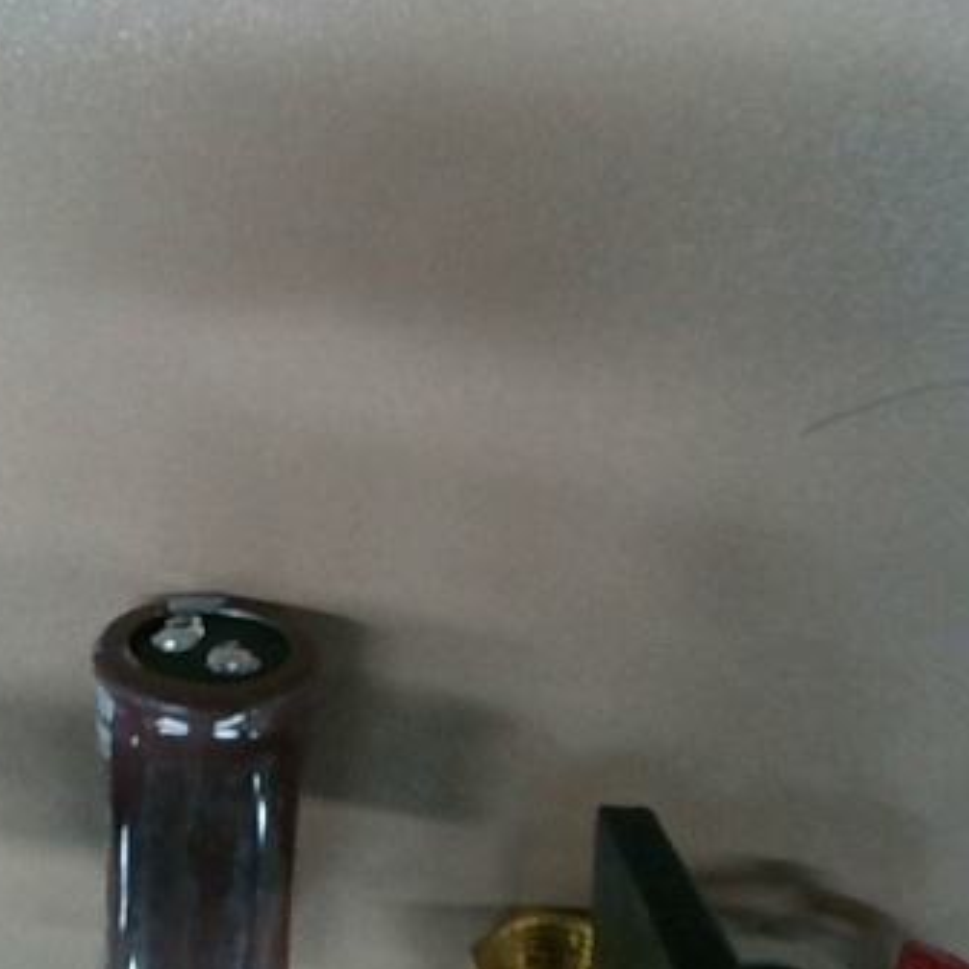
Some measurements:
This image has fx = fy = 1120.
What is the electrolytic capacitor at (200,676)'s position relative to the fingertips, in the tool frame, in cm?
Left 0.7cm; up 3.4cm; back 1.7cm.
